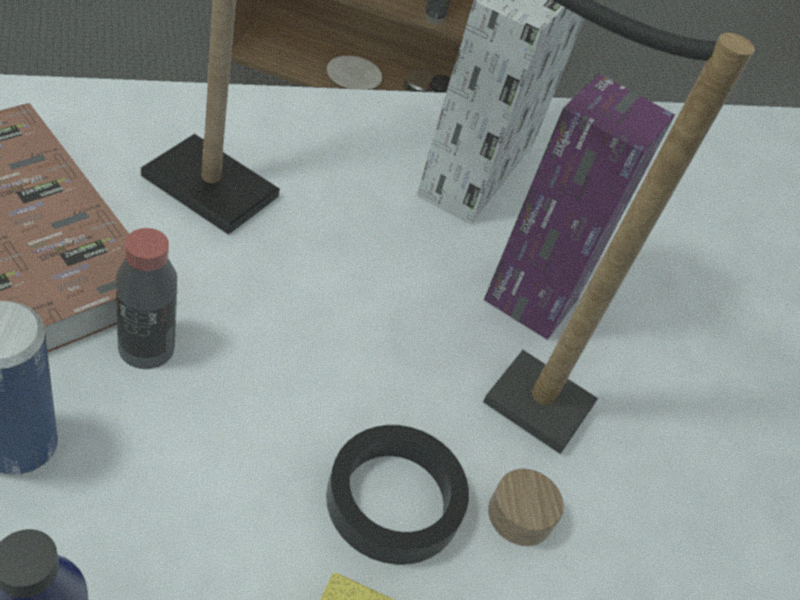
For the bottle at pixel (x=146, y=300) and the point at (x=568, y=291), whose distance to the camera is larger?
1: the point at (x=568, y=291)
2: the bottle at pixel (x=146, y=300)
1
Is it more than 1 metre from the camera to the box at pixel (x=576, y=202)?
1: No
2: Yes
1
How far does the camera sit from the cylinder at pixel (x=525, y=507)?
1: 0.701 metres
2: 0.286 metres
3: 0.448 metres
1
